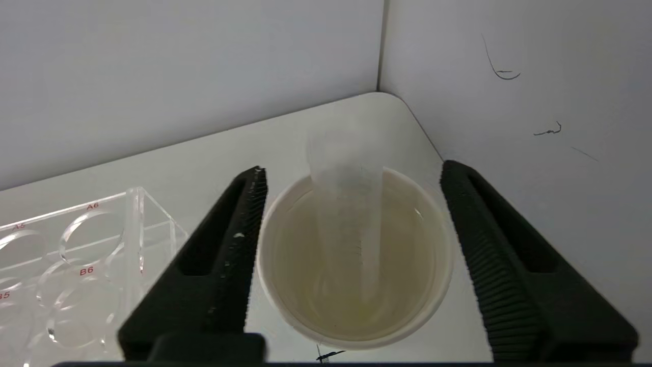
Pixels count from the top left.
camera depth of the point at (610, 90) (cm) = 12.0
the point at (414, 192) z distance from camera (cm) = 14.3
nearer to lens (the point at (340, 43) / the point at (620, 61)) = point at (620, 61)
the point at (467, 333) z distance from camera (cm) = 19.5
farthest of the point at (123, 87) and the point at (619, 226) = point at (123, 87)
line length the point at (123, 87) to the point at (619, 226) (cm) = 30.4
